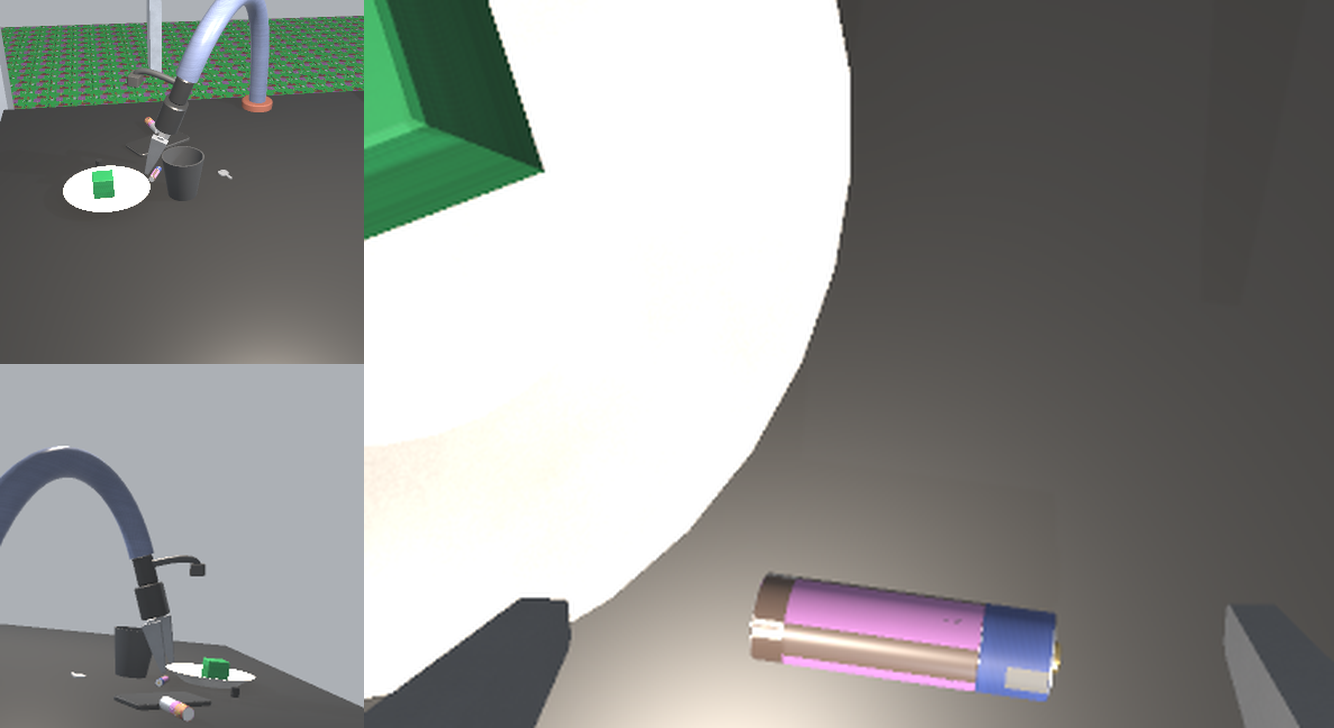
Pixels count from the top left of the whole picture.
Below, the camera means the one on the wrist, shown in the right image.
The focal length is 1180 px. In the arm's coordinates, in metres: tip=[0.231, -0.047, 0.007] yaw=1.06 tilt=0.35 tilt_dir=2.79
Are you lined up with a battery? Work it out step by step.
Battery: pixel (905, 635)
Where the gripper would land: (917, 580)
Error right in the picture ≈ -0.001 m
Error up in the picture ≈ -0.006 m
Picture right, in the arm's axes = (cos(yaw), sin(yaw)) = (cos(1.06), sin(1.06)) = (0.489, 0.872)
Picture up, in the arm's axes = (-sin(yaw), cos(yaw)) = (-0.872, 0.489)
Move = error right * picture right + error up * picture up = -0.001 * (0.489, 0.872) + (-0.006) * (-0.872, 0.489) = (0.005, -0.004) m
Goal = tip + move = (0.231, -0.047) + (0.005, -0.004) = (0.236, -0.051) m
Length of the move = sqrt(0.005^2 + (-0.004)^2) = 0.006 m
Lined up (within 0.02 m)? 0.006 < 0.02, so yes
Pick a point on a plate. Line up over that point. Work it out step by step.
Plate: pixel (513, 314)
Where the gripper would land: (917, 580)
Error right in the picture ≈ -0.074 m
Error up in the picture ≈ 0.046 m
Picture right, in the arm's axes = (cos(yaw), sin(yaw)) = (cos(1.06), sin(1.06)) = (0.489, 0.872)
Picture up, in the arm's axes = (-sin(yaw), cos(yaw)) = (-0.872, 0.489)
Move = error right * picture right + error up * picture up = -0.074 * (0.489, 0.872) + 0.046 * (-0.872, 0.489) = (-0.076, -0.042) m
Goal = tip + move = (0.231, -0.047) + (-0.076, -0.042) = (0.155, -0.089) m
Length of the move = sqrt((-0.076)^2 + (-0.042)^2) = 0.087 m
Lined up before moving (within 0.02 m)? 0.087 >= 0.02, so no
